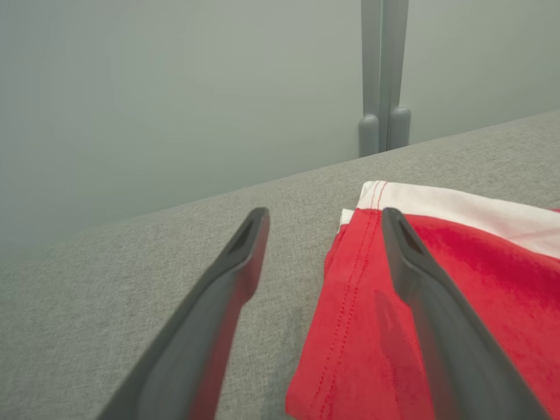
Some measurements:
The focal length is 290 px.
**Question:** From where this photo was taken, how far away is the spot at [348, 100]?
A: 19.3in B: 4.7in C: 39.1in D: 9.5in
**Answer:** A

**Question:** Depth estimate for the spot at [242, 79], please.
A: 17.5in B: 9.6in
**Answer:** A

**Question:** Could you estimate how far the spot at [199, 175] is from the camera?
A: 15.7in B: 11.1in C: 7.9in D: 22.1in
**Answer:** D

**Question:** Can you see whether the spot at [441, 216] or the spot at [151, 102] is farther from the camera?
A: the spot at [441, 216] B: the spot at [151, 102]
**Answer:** B

